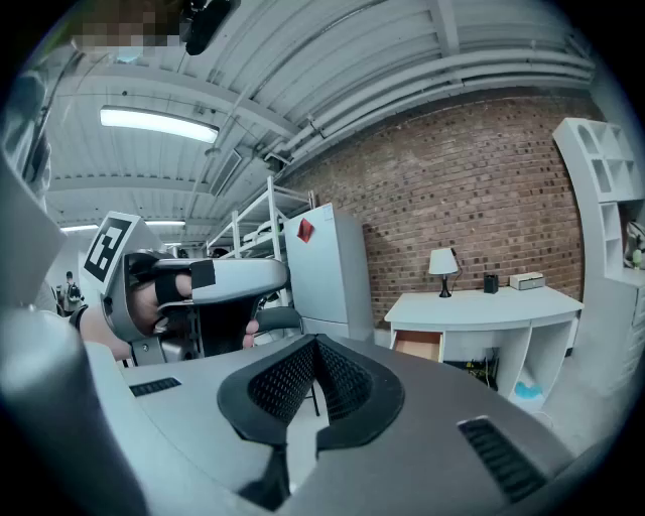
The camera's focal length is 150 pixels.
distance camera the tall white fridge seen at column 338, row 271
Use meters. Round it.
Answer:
0.99 m
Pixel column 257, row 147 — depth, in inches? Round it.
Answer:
69 in
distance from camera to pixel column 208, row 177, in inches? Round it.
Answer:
84 in
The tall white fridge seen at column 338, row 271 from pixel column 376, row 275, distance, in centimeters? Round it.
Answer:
61 cm
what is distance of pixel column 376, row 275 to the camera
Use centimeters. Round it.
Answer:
142 cm
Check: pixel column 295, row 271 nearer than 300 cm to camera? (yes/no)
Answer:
yes
